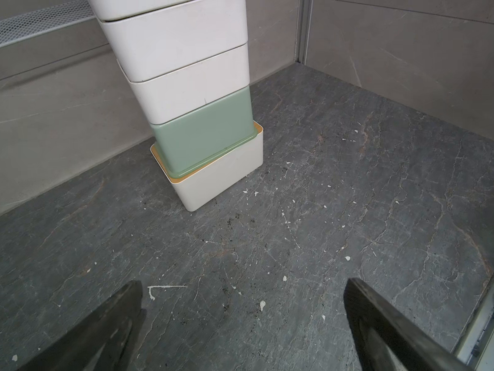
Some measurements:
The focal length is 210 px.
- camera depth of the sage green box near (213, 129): 35 centimeters
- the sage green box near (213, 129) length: 18 centimeters
